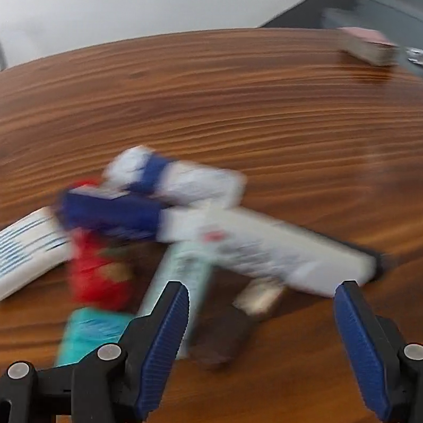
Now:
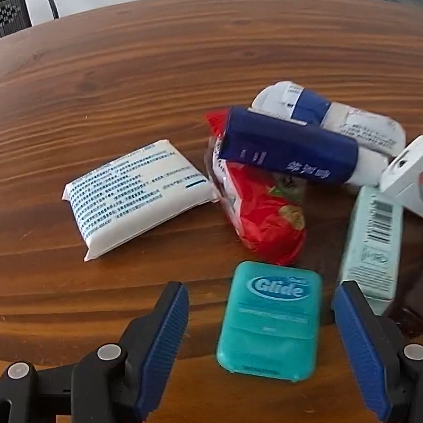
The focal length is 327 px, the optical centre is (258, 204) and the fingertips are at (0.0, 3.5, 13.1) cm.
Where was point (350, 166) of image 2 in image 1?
[159, 227]
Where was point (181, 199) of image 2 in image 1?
[46, 260]
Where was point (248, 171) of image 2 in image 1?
[88, 235]
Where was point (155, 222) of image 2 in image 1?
[31, 278]
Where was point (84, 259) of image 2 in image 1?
out of view
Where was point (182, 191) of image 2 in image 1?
[47, 252]
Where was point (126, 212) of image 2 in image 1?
[10, 270]
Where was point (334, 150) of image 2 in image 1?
[145, 215]
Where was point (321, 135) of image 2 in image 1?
[134, 203]
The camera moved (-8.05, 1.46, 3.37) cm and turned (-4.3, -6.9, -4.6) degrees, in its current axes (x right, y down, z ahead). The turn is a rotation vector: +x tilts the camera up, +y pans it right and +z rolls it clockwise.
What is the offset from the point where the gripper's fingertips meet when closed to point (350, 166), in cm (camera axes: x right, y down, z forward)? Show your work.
Same point in image 1: (159, 227)
Lens distortion: small
Corrected for the turn = (159, 227) rotated by (4.3, 6.9, 4.6) degrees = (200, 196)
Shift in x = 200 - 350 = -150 px
Pixels from centre = 200 - 258 = -58 px
Depth = (focal length * move right - pixels from centre * move ahead) / shift = (327 * (-8.05) - (-58) * 3.37) / (-150) = (-2632.35 - (-195.46)) / (-150) = -2436.89 / (-150) = 16.2 cm
Right of the camera ~ 4.8 cm
Down from the camera ~ -2.0 cm
Offset = (right, down, depth) - fingertips = (4.8, -2.0, 16.2) - (0.0, 3.5, 13.1) = (4.8, -5.5, 3.1) cm
Between the fingers? no
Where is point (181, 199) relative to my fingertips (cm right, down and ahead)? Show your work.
Same point in image 1: (46, 260)
Lens distortion: too large to triangulate
Depth by eye ~ 16.9 cm
Right of the camera = (x - centre x) * depth / focal length = (181 - 258) * 16.9 / 327 = -4.0 cm
Down from the camera = (y - centre y) * depth / focal length = (199 - 204) * 16.9 / 327 = -0.3 cm
Offset = (right, down, depth) - fingertips = (-4.0, -0.3, 16.9) - (0.0, 3.5, 13.1) = (-4.0, -3.8, 3.8) cm
Between the fingers? no
